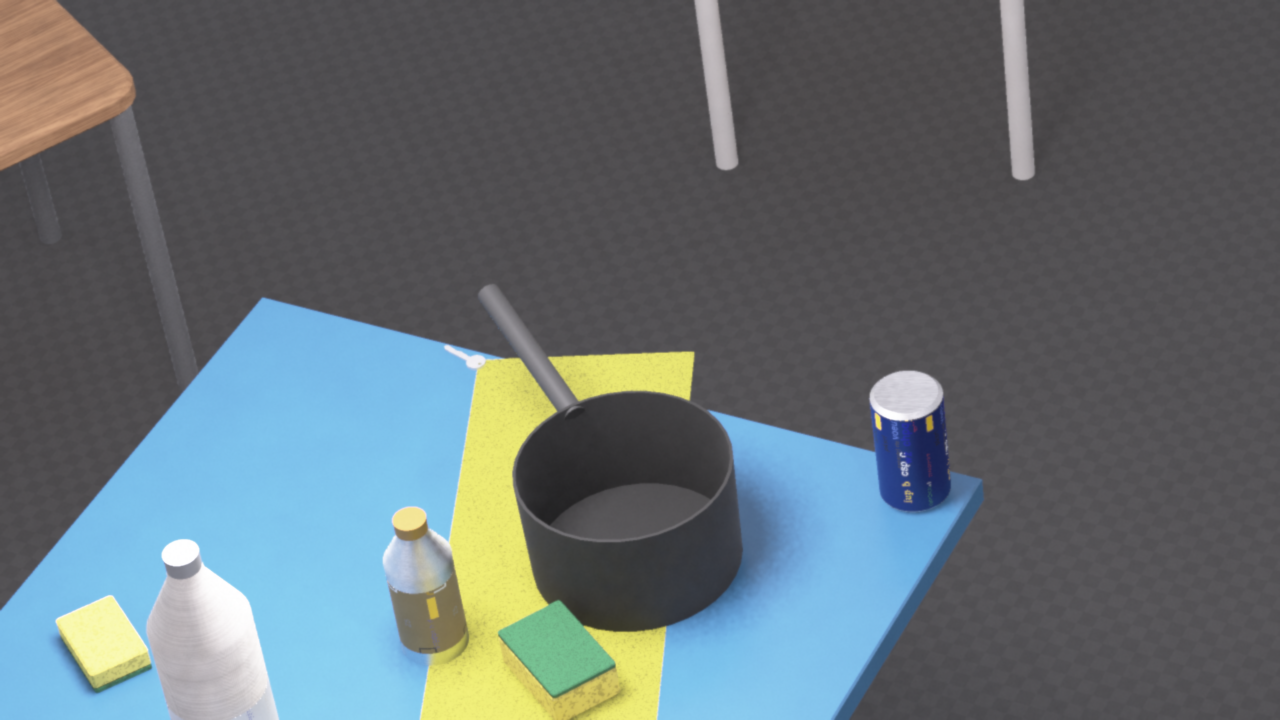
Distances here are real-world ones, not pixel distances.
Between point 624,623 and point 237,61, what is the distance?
198.2cm

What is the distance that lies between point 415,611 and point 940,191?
5.321ft

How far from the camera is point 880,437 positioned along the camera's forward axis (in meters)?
3.565

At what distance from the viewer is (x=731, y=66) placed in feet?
17.039

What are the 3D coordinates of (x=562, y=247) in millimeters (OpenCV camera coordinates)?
(-97, -141, 4950)

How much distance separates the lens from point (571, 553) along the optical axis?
3489 millimetres

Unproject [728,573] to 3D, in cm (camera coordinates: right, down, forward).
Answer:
(8.0, 19.2, 355.9)

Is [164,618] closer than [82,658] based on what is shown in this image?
Yes

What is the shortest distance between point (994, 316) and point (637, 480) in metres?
1.171

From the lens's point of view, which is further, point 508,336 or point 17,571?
point 17,571

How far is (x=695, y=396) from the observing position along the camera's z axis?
15.447 ft

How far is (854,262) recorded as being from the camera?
4861 millimetres

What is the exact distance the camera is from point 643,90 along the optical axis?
16.984ft

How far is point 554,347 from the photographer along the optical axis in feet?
15.769

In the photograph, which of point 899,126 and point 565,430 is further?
point 899,126

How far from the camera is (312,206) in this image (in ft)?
16.643

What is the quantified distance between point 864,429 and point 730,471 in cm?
113.1
